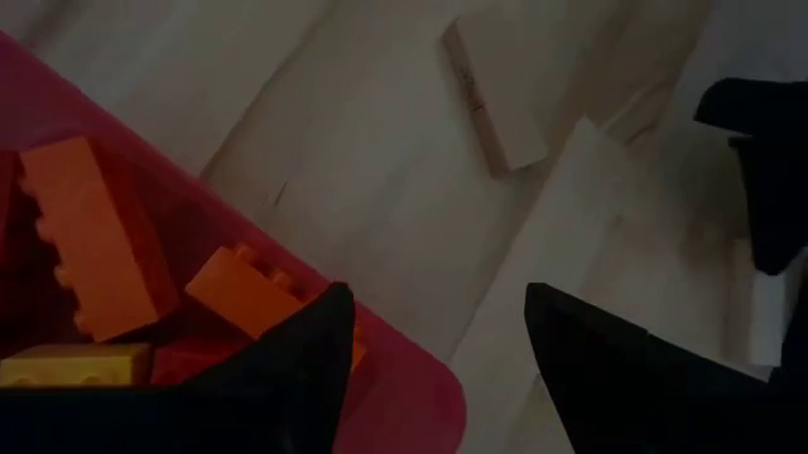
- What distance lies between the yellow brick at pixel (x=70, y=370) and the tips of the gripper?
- 108 millimetres
